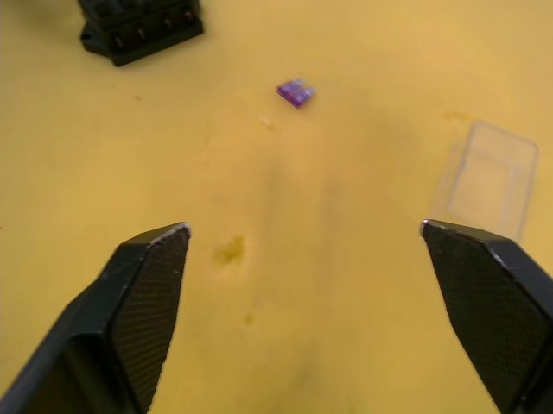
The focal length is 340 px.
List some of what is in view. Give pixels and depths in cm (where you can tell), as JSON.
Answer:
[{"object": "fuse box", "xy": [141, 27], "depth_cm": 20.6}, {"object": "purple fuse", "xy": [295, 92], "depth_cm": 20.9}, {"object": "clear cover", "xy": [486, 178]}]

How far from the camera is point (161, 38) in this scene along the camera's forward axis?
0.21 m

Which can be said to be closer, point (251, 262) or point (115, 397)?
point (115, 397)

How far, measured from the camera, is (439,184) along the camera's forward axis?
0.19 metres

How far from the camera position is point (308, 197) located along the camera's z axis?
0.592ft

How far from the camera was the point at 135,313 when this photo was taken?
6.5 cm

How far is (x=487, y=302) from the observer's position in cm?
7.1

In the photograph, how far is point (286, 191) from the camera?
181 mm

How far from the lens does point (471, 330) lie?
7.8 centimetres

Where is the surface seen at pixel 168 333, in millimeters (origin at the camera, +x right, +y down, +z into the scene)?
(-27, 32, 83)

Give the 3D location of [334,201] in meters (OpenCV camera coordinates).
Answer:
(0.030, -0.002, 0.180)

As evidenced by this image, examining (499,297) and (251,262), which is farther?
(251,262)

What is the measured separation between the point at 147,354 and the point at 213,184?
118 mm

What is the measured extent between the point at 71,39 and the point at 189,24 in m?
0.08

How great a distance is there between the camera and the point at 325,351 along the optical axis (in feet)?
0.46

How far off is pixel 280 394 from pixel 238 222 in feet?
0.26
